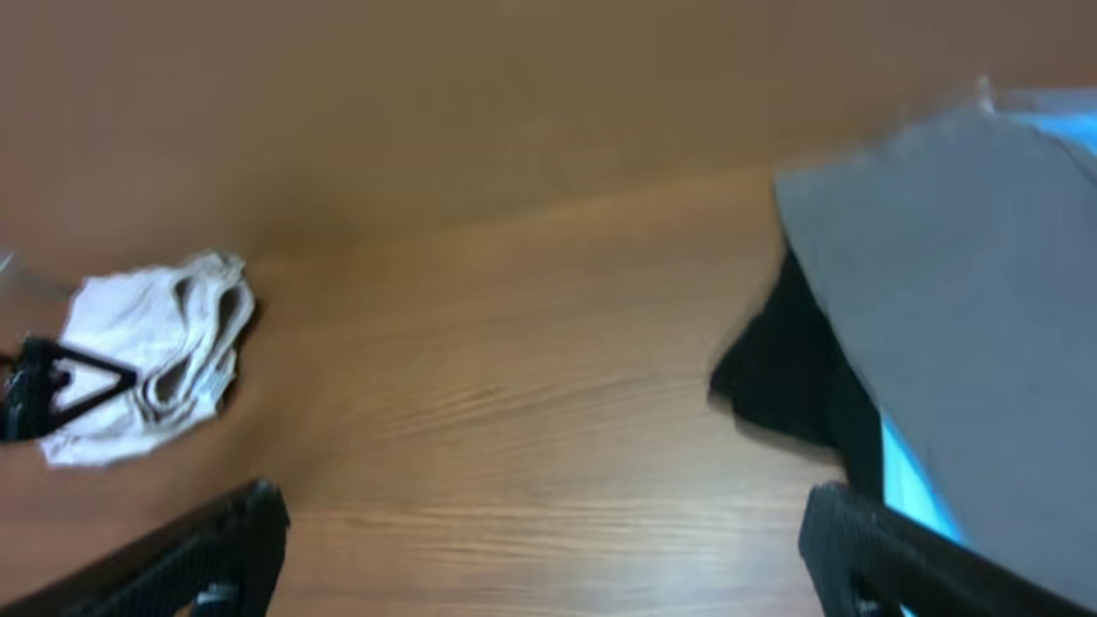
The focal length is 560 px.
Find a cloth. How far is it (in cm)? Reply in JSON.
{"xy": [158, 317], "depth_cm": 74.7}
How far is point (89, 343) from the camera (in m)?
0.746
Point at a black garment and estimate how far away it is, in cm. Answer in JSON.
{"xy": [785, 383], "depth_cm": 49.2}
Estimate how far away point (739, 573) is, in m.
0.444
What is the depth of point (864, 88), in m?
0.561
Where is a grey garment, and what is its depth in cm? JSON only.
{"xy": [943, 223], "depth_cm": 50.0}
